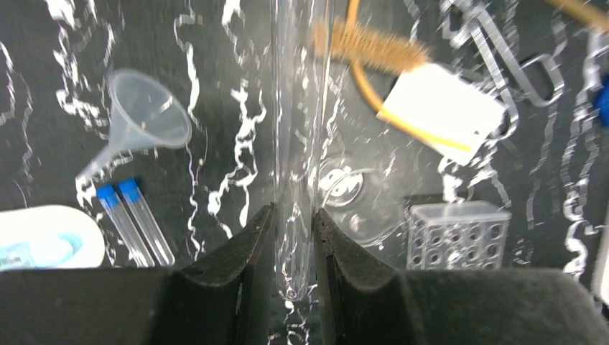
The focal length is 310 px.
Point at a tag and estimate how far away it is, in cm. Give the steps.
Position in the image: (432, 100)
Edges: (428, 132), (462, 81)
Size in the image = √((462 - 428)² + (132 - 81)²) = 61 px
Real size ≈ 5.2 cm
Depth = focal length · real size / size in the image = 310 · 5.2 / 61 = 26.4 cm
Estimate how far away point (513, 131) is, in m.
0.286
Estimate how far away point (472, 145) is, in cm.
27.8
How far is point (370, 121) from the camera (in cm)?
27.0
